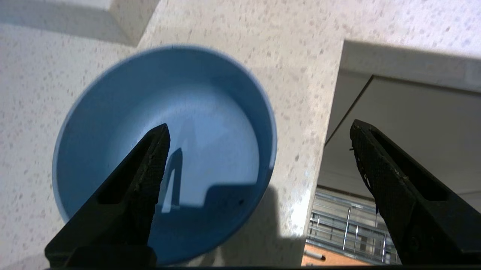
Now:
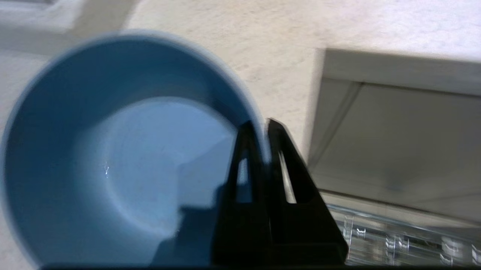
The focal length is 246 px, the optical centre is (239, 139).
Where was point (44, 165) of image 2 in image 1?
[89, 133]
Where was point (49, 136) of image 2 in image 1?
[94, 107]
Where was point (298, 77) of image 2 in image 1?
[319, 66]
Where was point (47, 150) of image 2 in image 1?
[92, 120]
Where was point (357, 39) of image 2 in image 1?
[375, 33]
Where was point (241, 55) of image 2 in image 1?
[265, 44]
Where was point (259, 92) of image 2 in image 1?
[282, 78]
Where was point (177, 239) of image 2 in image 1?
[207, 206]
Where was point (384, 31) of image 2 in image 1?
[400, 27]
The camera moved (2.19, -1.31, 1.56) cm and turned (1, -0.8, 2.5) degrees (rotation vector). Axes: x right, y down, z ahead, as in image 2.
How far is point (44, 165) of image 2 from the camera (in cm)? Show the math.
Match in image 1: (89, 133)
Lens distortion: small
With the camera's turn undone = (89, 133) rotated by (-1, 0.8, -2.5) degrees = (94, 144)
Shift in x = 94 - 44 = 50 px
Pixels from centre = 94 - 239 = -145 px
Depth = (focal length * move right - pixels from centre * move ahead) / shift = (246 * 2.19 - (-145) * 1.56) / 50 = (538.74 - (-226.2)) / 50 = 764.94 / 50 = 15.3 cm
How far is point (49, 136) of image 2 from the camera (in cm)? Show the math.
Match in image 1: (94, 107)
Lens distortion: small
With the camera's turn undone = (94, 107) rotated by (-1, 0.8, -2.5) degrees = (98, 118)
Shift in x = 98 - 49 = 49 px
Pixels from centre = 98 - 239 = -141 px
Depth = (focal length * move right - pixels from centre * move ahead) / shift = (246 * 2.19 - (-141) * 1.56) / 49 = (538.74 - (-219.96)) / 49 = 758.7 / 49 = 15.5 cm
